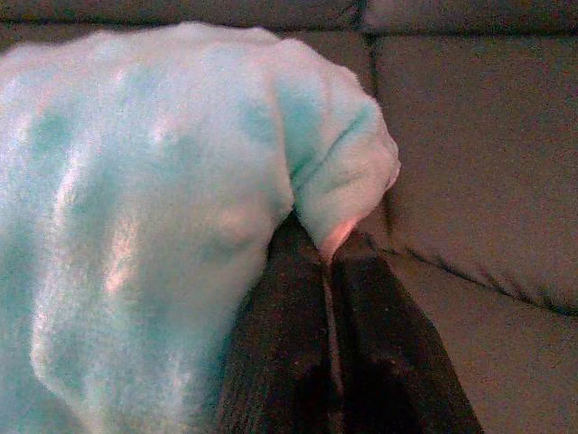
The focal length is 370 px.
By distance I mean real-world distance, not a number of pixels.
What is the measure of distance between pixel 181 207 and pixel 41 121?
1.30 inches

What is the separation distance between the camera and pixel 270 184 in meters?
0.082

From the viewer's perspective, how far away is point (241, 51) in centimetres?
8.6

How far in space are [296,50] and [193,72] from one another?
0.029 metres

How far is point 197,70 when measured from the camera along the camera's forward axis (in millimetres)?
79

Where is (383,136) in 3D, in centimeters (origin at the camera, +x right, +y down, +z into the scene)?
(2.5, -2.0, 9.5)

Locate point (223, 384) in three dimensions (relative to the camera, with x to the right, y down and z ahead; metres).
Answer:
(-0.010, 0.027, 0.058)

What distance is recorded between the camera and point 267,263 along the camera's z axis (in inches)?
3.06

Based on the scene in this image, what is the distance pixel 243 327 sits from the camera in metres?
0.063

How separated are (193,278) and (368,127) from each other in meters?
0.056

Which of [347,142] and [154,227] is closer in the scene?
[154,227]

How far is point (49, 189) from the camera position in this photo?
0.068m

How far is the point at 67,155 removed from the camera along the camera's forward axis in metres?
0.070

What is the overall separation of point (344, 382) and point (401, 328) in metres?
0.014

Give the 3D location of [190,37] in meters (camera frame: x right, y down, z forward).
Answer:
(-0.025, -0.045, 0.094)

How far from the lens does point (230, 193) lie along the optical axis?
0.243ft

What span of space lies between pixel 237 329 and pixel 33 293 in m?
0.039

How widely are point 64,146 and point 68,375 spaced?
0.043 meters

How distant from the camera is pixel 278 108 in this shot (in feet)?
0.268

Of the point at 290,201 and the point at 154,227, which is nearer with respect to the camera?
the point at 154,227
